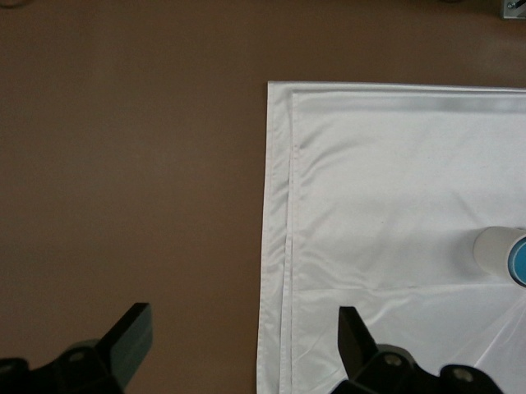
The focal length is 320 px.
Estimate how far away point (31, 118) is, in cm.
55.6
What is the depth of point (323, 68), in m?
0.55
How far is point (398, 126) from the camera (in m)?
0.56
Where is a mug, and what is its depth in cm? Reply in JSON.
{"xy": [493, 254], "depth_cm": 52.3}
